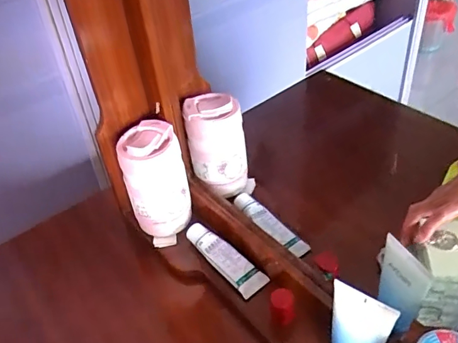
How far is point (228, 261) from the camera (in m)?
0.596
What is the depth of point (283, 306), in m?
0.526
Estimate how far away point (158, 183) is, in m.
0.591
